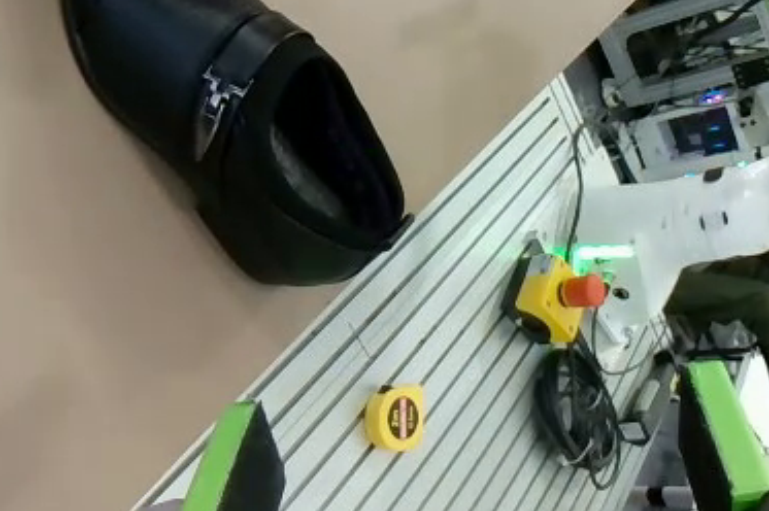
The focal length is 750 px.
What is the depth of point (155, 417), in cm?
36.1
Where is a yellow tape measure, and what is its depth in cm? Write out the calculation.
Pixel: (396, 413)
Edges: (393, 386), (393, 452)
Span in pixels = 452 − 386 = 66 px
Real span ≈ 6.1 cm
Depth = focal length × real span ÷ span in pixels = 750 × 6.1 ÷ 66 = 69.3 cm
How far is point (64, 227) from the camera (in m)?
0.340
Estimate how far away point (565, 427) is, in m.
0.850
